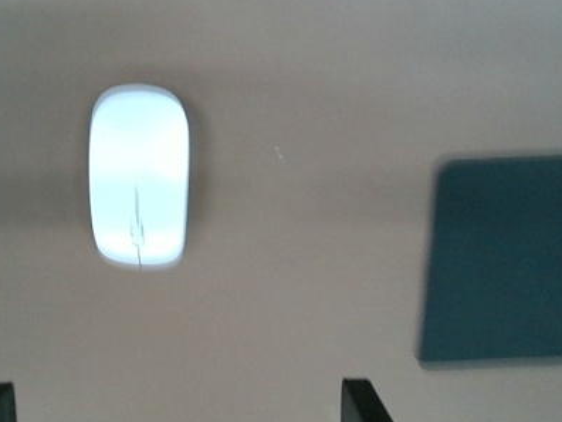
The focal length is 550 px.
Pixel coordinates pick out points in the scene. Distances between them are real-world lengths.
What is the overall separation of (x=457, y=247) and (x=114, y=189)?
0.743 feet

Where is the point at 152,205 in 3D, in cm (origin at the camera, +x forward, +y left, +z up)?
(32.8, 7.8, 0.4)

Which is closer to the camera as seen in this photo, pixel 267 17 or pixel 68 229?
pixel 267 17

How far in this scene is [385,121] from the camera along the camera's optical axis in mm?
340

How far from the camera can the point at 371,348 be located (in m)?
0.410

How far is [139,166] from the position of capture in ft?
1.041

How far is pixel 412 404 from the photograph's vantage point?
435 mm

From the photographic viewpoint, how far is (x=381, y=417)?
5.21 inches

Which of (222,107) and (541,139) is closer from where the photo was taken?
(222,107)

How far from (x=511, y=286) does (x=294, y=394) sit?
0.171m

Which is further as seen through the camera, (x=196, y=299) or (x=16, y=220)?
(x=196, y=299)

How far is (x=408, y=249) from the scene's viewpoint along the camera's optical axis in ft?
1.240

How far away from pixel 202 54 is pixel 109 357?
0.226 m

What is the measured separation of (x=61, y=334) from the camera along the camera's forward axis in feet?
1.244

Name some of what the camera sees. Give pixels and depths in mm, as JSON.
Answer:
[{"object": "mouse", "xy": [139, 176], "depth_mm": 320}]

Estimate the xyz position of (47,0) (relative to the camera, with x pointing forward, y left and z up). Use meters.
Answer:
(0.288, 0.130, 0.117)

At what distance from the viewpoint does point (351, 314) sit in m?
0.396

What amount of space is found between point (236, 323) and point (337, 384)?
93 mm
